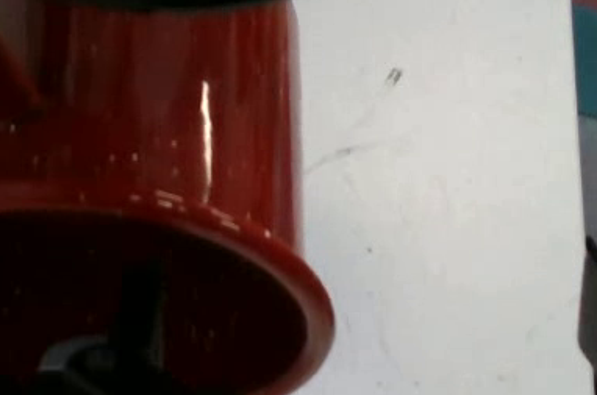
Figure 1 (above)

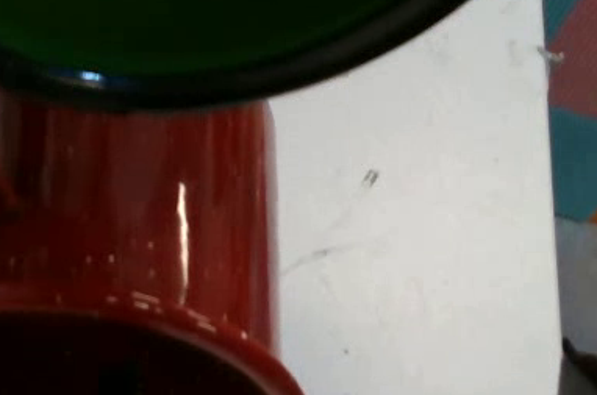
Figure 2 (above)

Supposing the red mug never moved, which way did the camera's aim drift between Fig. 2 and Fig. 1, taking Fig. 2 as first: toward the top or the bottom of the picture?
The bottom.
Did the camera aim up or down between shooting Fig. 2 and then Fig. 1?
Down.
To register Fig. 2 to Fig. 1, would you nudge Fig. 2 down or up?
Up.
